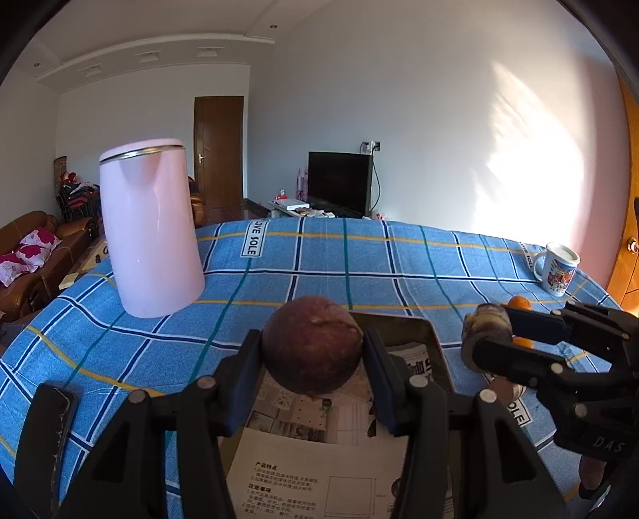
**Question:** How much further from the camera does the blue checked cloth near [359, 259] appear to be than the tall pale pink kettle near [149, 231]? In centimeters, please. Answer in JSON.
**Answer:** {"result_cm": 16.3}

**Question:** Give an estimate of the distance between the blue checked cloth near [359, 259] and the tall pale pink kettle near [149, 231]. In centimeters, please. Answer in JSON.
**Answer:** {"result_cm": 31.1}

**Question:** How far from the camera would you say the spot at [199, 162] is? In centimeters, please. Answer in JSON.
**Answer:** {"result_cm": 352.3}

**Question:** Which has the lower depth value, the spot at [494, 144] or the spot at [306, 191]? Answer in JSON.
**Answer:** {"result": "spot at [494, 144]"}

**Question:** Distance of the spot at [508, 164] from the lens? In centimeters, please. Answer in JSON.
**Answer:** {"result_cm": 84.0}

**Question:** How far off is the spot at [400, 134] from whoever took this picture? In centimeters, please. Answer in JSON.
**Answer:** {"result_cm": 137.3}

**Question:** Which of the spot at [282, 281] or the spot at [284, 85] is the shorter distance from the camera? Answer in JSON.
**Answer:** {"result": "spot at [282, 281]"}

